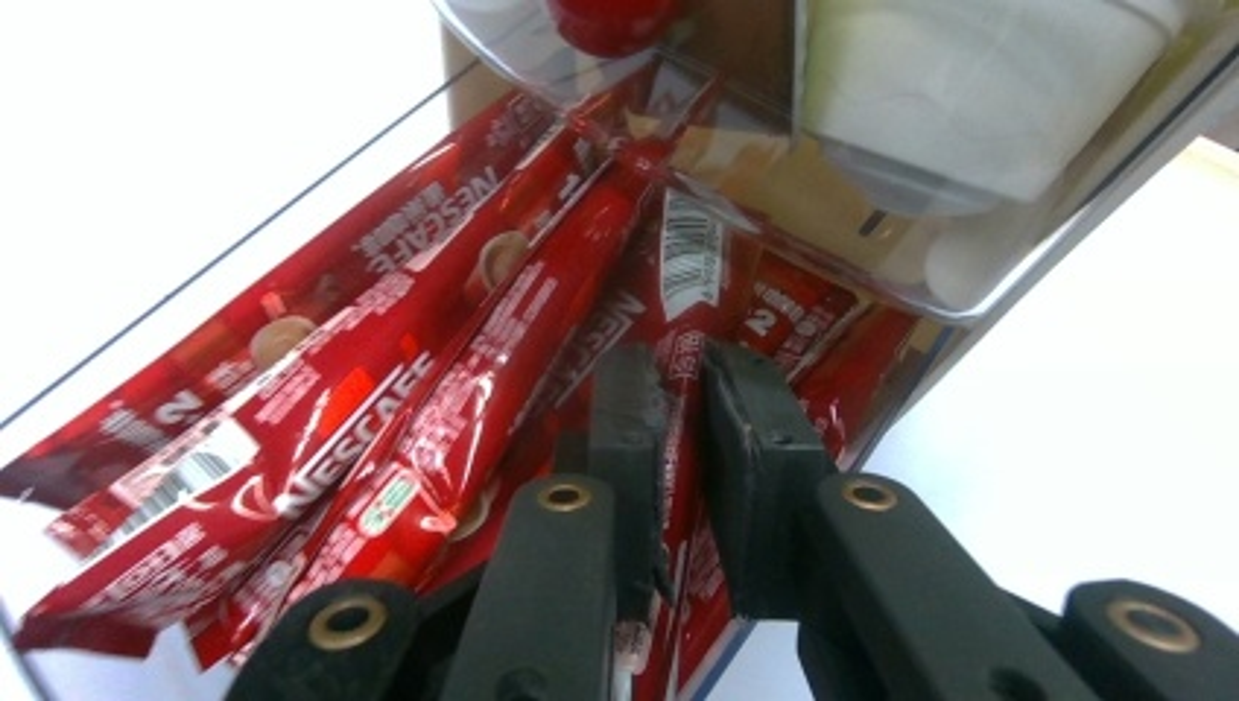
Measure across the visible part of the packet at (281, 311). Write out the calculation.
Actual span ≈ 1.4 cm
Endpoints: (258, 280), (300, 336)
Apparent span = √((300 − 258)² + (336 − 280)²) = 70 px
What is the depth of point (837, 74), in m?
0.08
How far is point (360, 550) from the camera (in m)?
0.09
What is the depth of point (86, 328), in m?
0.19
